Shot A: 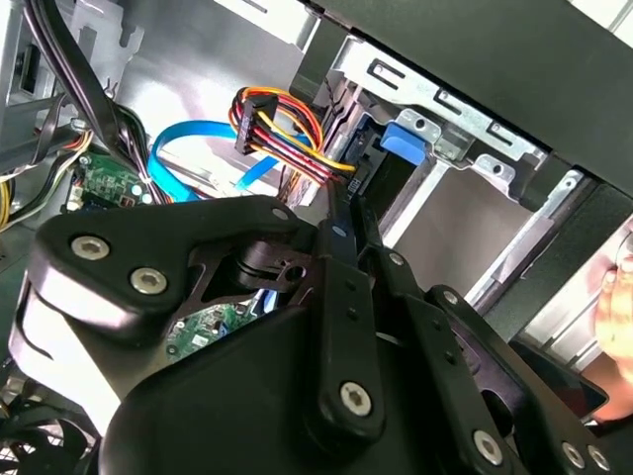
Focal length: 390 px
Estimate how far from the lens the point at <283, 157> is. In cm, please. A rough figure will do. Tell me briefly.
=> Close to 16 centimeters.
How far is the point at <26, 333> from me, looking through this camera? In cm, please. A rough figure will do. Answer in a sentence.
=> The camera is 8 centimeters from the point at <26, 333>.
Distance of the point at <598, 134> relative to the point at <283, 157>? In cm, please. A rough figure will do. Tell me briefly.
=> 11 centimeters or so.
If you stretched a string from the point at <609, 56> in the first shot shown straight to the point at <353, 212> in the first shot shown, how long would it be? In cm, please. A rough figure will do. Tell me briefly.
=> About 9 centimeters, straight-line.
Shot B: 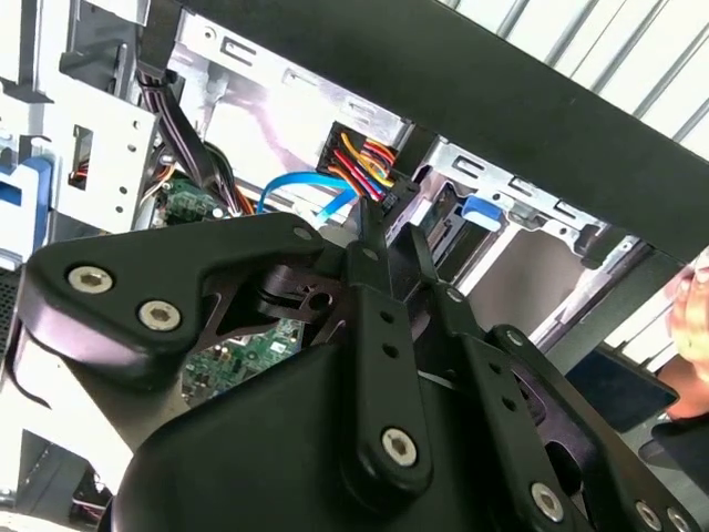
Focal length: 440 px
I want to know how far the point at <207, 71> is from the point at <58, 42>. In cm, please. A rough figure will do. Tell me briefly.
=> Estimated: 11 centimeters.
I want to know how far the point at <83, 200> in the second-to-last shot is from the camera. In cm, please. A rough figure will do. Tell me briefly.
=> Approximately 30 centimeters.
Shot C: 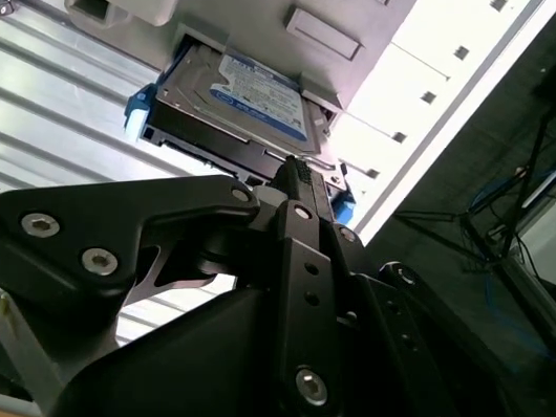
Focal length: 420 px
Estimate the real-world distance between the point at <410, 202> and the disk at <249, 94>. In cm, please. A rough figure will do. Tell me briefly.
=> Just about 118 centimeters.
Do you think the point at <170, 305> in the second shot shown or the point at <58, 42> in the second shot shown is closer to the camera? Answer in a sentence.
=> The point at <170, 305> in the second shot shown is closer.
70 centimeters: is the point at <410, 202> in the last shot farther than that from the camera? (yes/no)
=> yes
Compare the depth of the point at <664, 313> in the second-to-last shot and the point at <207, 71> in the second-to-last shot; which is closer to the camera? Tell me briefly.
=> The point at <207, 71> in the second-to-last shot, it seems.
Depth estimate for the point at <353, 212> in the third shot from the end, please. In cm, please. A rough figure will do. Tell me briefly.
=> About 15 centimeters from the camera.
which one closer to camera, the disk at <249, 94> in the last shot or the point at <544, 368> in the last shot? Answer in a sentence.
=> Pretty sure it's the disk at <249, 94> in the last shot.
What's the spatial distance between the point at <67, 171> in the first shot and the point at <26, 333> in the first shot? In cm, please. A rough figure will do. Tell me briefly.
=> Best guess: 26 centimeters.
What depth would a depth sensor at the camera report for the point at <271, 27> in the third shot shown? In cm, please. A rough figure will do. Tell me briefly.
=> Close to 30 centimeters.
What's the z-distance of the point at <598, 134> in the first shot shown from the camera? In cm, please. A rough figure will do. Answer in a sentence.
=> It's about 13 centimeters away.
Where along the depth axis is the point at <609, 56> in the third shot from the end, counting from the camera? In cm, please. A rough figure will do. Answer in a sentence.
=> It's about 12 centimeters away.
